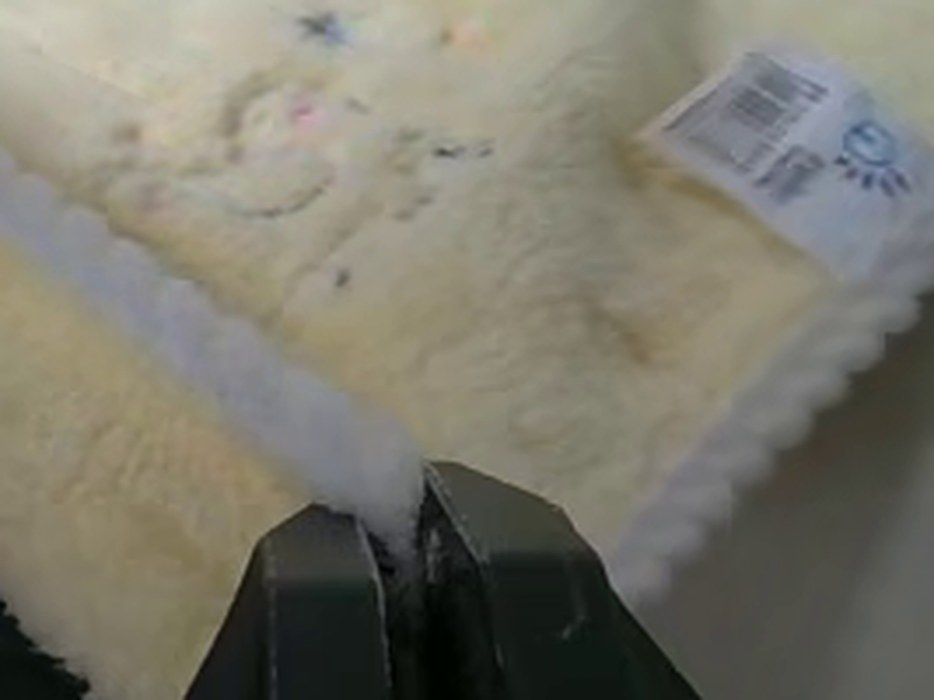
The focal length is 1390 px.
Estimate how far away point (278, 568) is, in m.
0.079
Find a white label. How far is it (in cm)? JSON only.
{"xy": [792, 145], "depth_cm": 15.1}
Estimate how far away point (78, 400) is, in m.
0.128
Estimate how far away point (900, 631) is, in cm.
13.7
